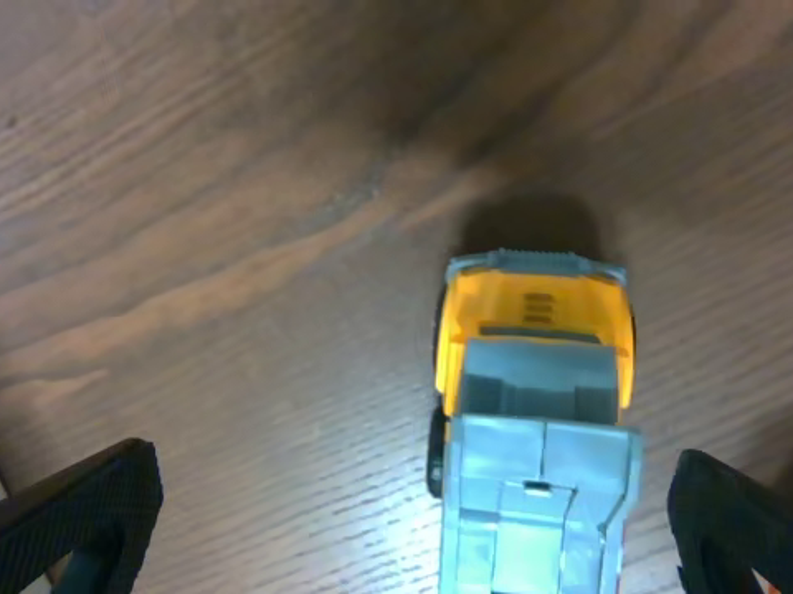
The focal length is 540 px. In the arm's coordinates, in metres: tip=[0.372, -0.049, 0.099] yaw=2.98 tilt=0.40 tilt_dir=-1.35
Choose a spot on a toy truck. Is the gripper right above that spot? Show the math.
Toy truck: at (534, 461)
Where the gripper would land: (438, 406)
Offset right in the picture ~ 0.025 m
Offset up in the picture ~ -0.006 m
Picture right, in the arm's axes = (cos(yaw), sin(yaw)) = (cos(2.98), sin(2.98)) = (-0.987, 0.161)
Picture up, in the arm's axes = (-sin(yaw), cos(yaw)) = (-0.161, -0.987)
Move = offset right * picture right + offset up * picture up = 0.025 * (-0.987, 0.161) + (-0.006) * (-0.161, -0.987) = (-0.024, 0.010) m
New position = tip + move = (0.372, -0.049) + (-0.024, 0.010) = (0.348, -0.039) m
Distance to move = sqrt((-0.024)**2 + 0.010**2) = 0.026 m
Lined up (within 0.02 m)? 0.026 >= 0.02, so no
